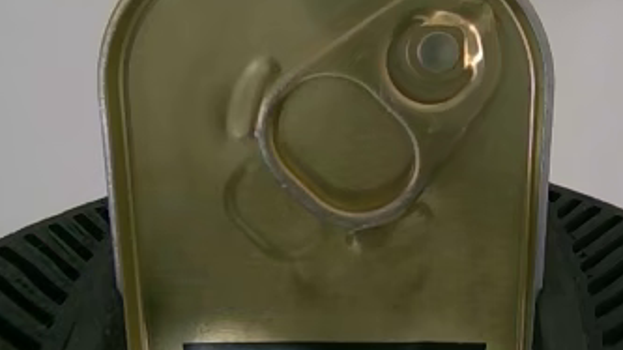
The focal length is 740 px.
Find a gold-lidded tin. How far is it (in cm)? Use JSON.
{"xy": [328, 102], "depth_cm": 9.0}
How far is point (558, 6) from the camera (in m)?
0.20
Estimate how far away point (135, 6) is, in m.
0.09
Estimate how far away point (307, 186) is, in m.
0.09
